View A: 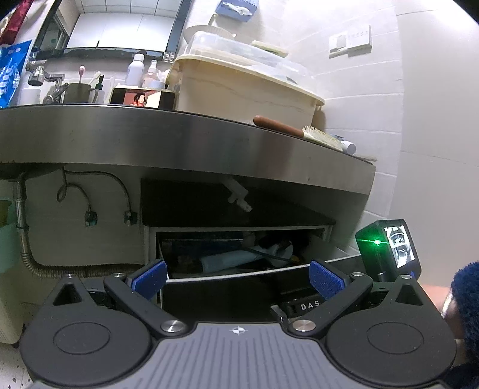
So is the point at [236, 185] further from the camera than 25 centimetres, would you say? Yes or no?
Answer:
yes
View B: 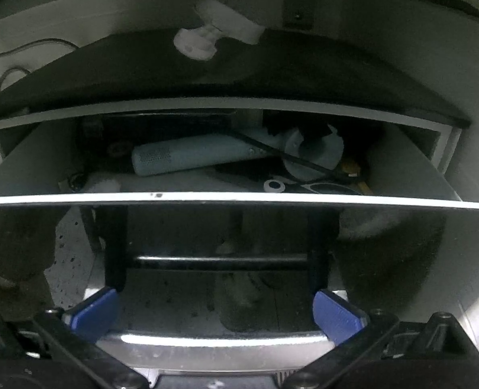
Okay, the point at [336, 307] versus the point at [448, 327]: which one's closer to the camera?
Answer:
the point at [448, 327]
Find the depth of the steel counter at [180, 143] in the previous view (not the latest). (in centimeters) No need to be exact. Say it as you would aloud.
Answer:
twenty-seven centimetres
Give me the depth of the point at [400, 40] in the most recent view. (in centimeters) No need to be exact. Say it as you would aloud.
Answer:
thirty-five centimetres
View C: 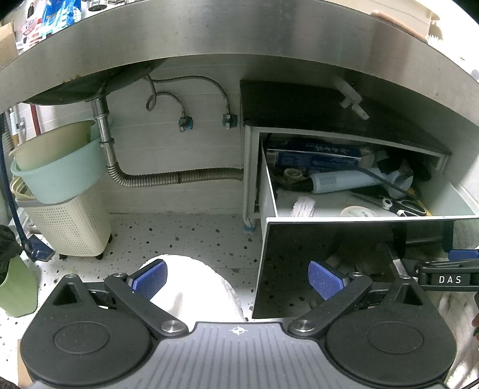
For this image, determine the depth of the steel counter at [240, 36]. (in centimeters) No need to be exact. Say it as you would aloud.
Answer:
seventeen centimetres
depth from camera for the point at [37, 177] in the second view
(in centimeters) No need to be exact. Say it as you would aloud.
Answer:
twenty-four centimetres
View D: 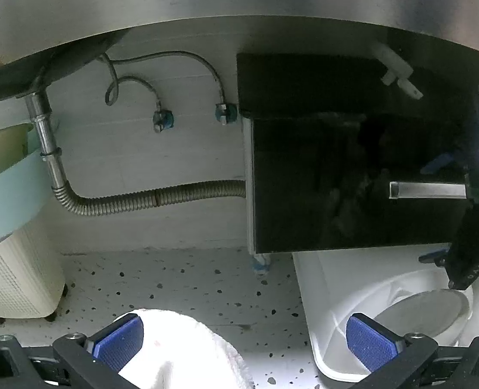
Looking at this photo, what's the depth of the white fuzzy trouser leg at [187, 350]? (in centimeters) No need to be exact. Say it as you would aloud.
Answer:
eighteen centimetres
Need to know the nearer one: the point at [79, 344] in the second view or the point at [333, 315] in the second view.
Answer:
the point at [79, 344] in the second view
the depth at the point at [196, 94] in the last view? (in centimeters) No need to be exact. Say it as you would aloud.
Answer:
seventy-three centimetres
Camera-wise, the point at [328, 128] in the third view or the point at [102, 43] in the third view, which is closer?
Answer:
the point at [102, 43] in the third view
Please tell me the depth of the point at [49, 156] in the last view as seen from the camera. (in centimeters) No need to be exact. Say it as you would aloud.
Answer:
fifty-one centimetres
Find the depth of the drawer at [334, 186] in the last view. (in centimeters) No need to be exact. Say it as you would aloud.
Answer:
thirty-six centimetres
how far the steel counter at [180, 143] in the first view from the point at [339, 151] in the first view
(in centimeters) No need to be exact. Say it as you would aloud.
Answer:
thirty centimetres
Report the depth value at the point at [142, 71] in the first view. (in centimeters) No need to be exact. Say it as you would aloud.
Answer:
fifty-eight centimetres
